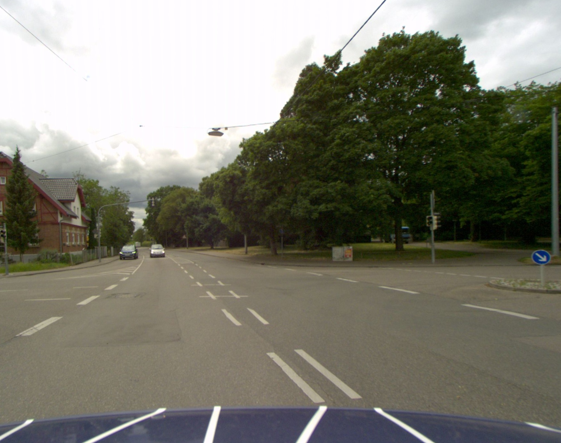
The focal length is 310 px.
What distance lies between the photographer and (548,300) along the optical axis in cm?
966

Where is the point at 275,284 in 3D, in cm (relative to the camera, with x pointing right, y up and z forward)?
(-32, -256, 1269)

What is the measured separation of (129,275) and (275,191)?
14375mm

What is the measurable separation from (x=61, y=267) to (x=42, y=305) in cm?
1705

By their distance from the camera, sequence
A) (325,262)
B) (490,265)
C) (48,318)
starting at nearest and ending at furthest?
1. (48,318)
2. (490,265)
3. (325,262)

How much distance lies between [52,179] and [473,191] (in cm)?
4142

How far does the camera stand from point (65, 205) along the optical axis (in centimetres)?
2935

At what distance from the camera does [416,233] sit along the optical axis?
2274 inches

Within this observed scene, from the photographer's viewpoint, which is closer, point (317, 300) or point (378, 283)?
point (317, 300)

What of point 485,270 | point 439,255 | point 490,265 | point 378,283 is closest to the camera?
point 378,283

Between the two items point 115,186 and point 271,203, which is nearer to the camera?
point 271,203

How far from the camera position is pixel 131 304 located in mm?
8147

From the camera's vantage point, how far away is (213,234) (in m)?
51.8

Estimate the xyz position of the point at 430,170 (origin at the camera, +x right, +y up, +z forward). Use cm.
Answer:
(929, 314, 2310)

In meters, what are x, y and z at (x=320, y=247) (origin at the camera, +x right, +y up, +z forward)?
(4.10, -3.04, 37.28)

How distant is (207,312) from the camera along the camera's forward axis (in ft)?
23.8

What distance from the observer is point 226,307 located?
7.75m

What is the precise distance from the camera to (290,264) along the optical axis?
23687 mm

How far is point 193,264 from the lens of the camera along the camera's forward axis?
82.2 ft

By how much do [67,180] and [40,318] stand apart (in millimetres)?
31078

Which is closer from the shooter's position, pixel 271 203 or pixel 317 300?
pixel 317 300

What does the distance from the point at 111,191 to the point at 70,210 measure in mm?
20761

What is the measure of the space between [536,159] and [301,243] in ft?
67.5
